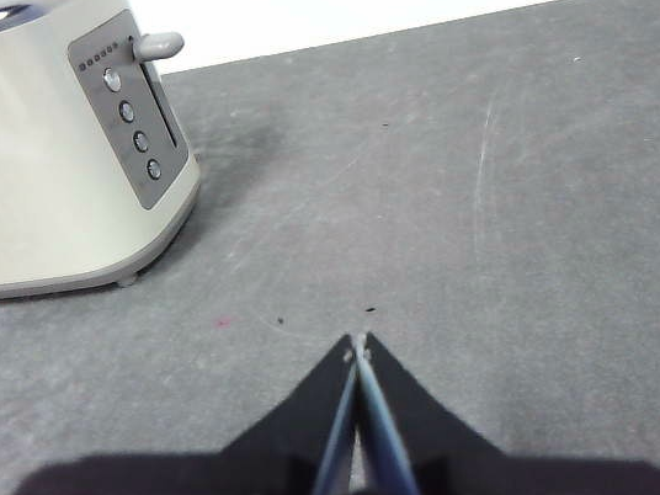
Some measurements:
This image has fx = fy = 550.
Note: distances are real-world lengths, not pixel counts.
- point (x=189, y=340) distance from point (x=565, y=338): 21 cm
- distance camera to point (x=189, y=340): 33 cm
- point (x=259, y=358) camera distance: 30 cm
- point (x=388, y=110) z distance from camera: 53 cm
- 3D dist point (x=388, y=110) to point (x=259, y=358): 31 cm
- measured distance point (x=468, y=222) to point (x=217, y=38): 53 cm
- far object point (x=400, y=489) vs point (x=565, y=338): Point (x=565, y=338)
